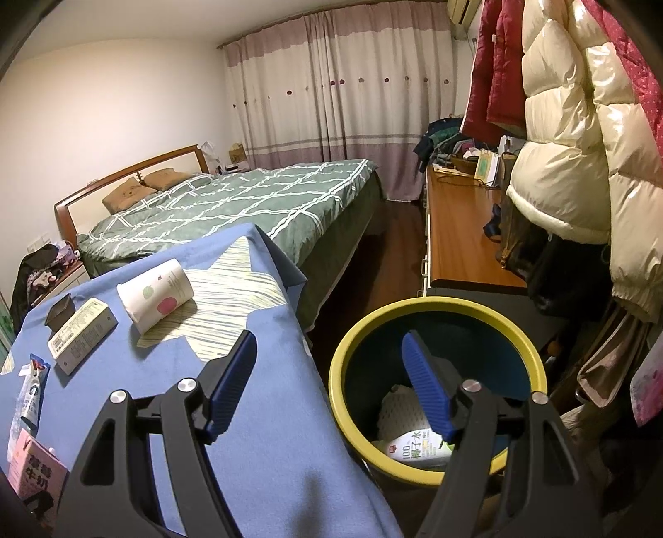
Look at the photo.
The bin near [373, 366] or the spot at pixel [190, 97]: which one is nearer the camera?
The bin near [373, 366].
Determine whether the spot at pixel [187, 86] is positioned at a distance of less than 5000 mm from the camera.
Yep.
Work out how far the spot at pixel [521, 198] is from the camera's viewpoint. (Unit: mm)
313 mm.
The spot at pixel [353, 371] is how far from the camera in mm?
272 mm.
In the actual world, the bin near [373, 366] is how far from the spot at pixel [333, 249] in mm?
870 mm.
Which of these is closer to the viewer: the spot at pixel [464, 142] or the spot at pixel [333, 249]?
The spot at pixel [333, 249].
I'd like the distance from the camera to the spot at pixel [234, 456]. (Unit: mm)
129 mm.
